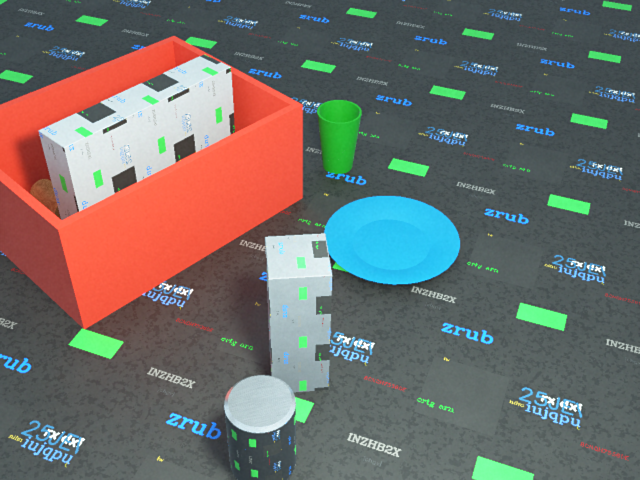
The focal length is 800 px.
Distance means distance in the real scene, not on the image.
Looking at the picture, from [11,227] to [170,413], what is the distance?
0.34m

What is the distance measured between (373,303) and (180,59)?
53.3 cm

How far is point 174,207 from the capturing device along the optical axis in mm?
1056

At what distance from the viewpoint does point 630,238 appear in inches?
47.12

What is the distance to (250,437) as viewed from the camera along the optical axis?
2.636 ft

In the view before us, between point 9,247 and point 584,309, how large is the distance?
798 mm

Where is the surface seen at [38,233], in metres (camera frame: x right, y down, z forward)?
(-0.350, -0.008, 0.991)

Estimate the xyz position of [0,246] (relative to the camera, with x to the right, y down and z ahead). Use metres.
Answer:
(-0.459, 0.009, 1.145)

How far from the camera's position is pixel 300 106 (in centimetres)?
114.8

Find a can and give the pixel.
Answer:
(261, 428)

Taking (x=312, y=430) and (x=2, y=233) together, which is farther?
(x=2, y=233)

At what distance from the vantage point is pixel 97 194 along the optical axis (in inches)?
42.74

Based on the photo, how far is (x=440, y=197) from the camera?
4.155 feet

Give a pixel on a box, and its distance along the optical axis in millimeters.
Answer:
(299, 310), 876 millimeters

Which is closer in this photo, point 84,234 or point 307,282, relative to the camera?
point 307,282

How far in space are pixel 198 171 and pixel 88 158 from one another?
0.14 m

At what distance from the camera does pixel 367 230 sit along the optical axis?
1196mm

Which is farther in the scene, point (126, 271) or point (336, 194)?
point (336, 194)

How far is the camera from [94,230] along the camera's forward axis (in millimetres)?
973
